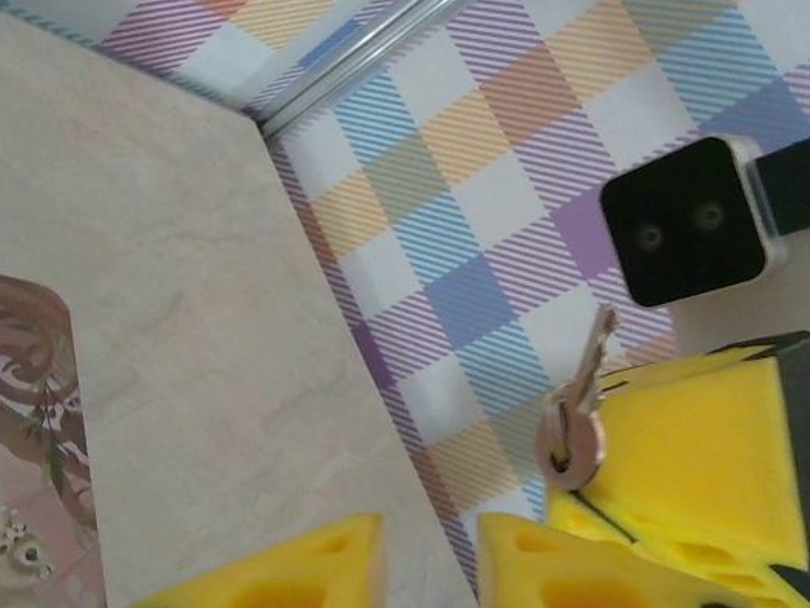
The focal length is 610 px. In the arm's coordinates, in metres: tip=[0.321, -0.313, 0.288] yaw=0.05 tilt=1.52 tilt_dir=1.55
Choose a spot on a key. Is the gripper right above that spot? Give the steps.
Key: pixel (577, 406)
Spot straight below the gripper: below the image
Error right in the image ≈ 0.004 m
Error up in the image ≈ 0.018 m
Image right, in the arm's axes = (cos(yaw), sin(yaw)) = (cos(0.05), sin(0.05)) = (0.999, 0.050)
Image up, in the arm's axes = (-sin(yaw), cos(yaw)) = (-0.050, 0.999)
Move = error right · image right + error up · image up = 0.004 · (0.999, 0.050) + 0.018 · (-0.050, 0.999) = (0.003, 0.018) m
New position = tip + move = (0.321, -0.313) + (0.003, 0.018) = (0.324, -0.295) m
Distance to move = √(0.003² + 0.018²) = 0.018 m
Lined up (within 0.02 m)? 0.018 < 0.02, so yes
